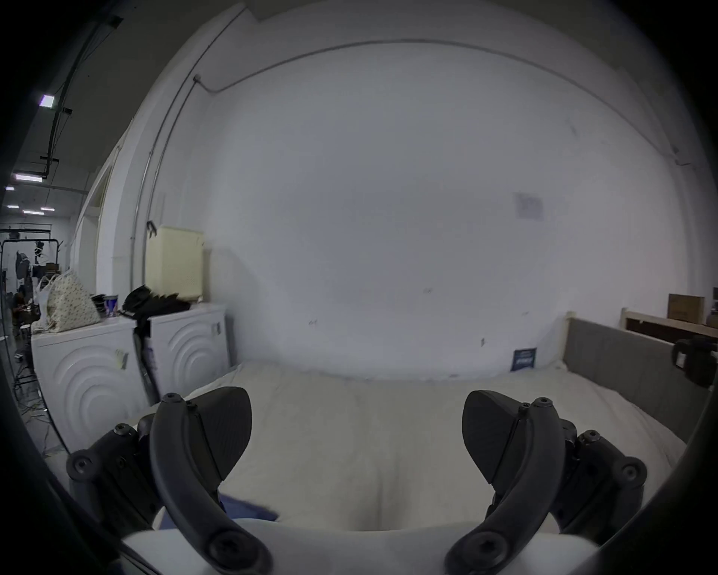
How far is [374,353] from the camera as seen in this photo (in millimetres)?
1152

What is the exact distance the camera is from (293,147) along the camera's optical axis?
3.888 feet

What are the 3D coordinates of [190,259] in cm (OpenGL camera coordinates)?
(-112.5, 19.3, -112.1)

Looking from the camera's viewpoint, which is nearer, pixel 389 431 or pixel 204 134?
pixel 389 431

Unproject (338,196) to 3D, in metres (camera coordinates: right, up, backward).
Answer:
(-0.121, 0.528, -1.149)

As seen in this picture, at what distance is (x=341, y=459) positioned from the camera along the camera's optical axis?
18.84 inches

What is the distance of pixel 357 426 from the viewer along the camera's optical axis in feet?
2.098

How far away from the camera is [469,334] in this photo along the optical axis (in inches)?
41.65

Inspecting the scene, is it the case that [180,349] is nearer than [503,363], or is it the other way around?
[180,349]

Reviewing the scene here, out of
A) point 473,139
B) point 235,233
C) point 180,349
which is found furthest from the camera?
point 235,233

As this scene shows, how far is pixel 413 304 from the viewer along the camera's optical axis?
1.108 meters

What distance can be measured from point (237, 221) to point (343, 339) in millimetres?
1084

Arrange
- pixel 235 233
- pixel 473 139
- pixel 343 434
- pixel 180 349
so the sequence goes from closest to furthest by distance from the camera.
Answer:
pixel 343 434 → pixel 180 349 → pixel 473 139 → pixel 235 233

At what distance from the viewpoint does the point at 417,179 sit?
41.97 inches

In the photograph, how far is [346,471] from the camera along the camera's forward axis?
43.2 centimetres

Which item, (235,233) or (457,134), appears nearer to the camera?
(457,134)

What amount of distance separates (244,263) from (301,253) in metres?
0.444

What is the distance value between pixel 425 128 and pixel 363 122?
0.392 meters

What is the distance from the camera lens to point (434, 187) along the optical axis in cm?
105.3

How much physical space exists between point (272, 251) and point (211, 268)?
593 millimetres

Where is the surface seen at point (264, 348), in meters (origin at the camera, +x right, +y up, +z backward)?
(-0.623, -0.394, -1.286)

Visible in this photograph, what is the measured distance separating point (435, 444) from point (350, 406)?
0.367 metres

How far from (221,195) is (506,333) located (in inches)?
84.68
